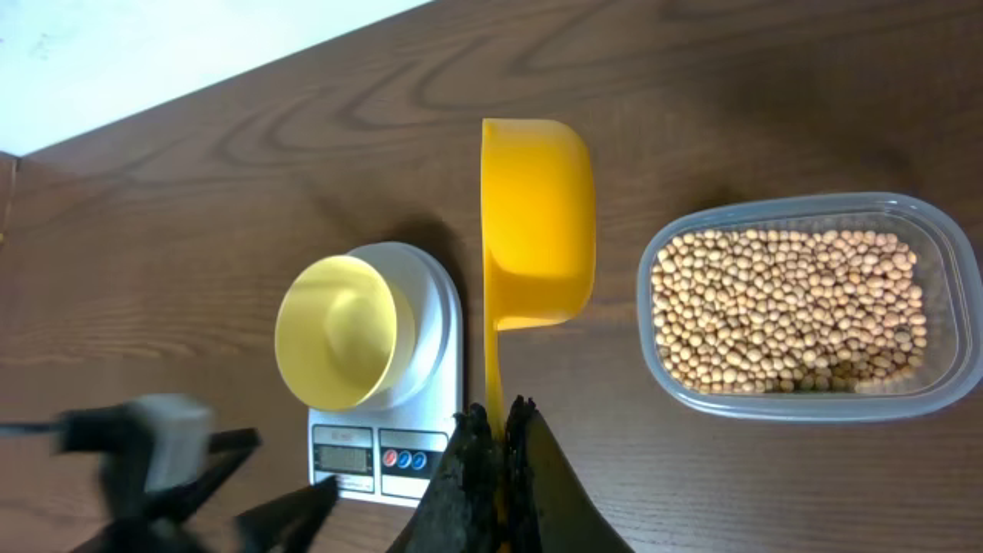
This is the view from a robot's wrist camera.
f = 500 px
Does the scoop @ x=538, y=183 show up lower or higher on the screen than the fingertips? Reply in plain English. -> In the picture, the scoop @ x=538, y=183 appears higher than the fingertips.
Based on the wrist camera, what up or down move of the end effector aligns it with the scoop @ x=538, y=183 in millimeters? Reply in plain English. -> In the eye-in-hand camera, the up/down gap between the gripper's aim and the scoop @ x=538, y=183 is 44mm up.
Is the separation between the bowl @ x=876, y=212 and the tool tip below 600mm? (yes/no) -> Yes.
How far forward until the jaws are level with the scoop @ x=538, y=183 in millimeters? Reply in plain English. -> The approach-axis offset between the TCP and the scoop @ x=538, y=183 is 34mm.
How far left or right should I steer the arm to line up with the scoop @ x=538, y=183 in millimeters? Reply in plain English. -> The side-to-side move that centers the gripper on the scoop @ x=538, y=183 is 11mm right.
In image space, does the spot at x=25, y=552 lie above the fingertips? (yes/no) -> No.
